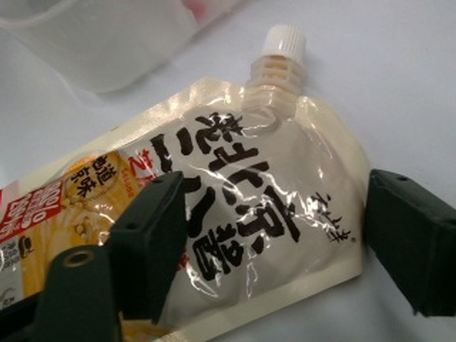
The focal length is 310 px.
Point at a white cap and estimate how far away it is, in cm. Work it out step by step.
Pixel: (285, 39)
Edges: (267, 37), (304, 47)
Size in pixels = √((304 - 267)² + (47 - 37)²) = 38 px
Real size ≈ 1.6 cm
Distance from the camera = focal length · real size / size in pixels = 310 · 1.6 / 38 = 13.1 cm
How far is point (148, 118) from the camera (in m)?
0.129
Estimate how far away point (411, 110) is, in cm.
11.9
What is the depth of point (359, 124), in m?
0.121
